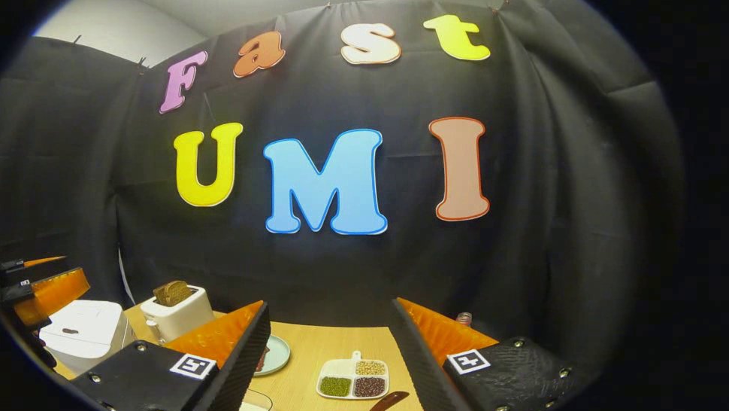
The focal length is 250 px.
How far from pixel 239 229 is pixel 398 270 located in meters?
0.504

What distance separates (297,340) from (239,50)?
1.185 m

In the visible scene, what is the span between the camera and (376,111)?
2.063 ft

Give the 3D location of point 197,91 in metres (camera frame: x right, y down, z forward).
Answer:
(-0.627, -0.512, 0.666)

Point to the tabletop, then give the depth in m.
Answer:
(324, 348), 0.562 m

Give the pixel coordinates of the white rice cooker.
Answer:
[83,334]

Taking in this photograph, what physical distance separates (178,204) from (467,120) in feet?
3.275

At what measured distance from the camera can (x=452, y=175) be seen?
1.983 feet

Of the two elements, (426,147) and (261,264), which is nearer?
(426,147)

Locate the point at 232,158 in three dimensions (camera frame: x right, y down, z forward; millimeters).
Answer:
(-415, -172, 669)

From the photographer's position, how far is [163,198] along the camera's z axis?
679 mm

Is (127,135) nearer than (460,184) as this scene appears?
No

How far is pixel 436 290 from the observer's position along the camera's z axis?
64.9 centimetres

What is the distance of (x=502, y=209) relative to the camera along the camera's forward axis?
605 millimetres

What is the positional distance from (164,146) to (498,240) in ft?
4.027

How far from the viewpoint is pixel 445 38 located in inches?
23.00

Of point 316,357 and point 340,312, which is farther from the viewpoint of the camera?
point 340,312

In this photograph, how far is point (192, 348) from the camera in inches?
2.62

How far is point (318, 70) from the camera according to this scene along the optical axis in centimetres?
64.3
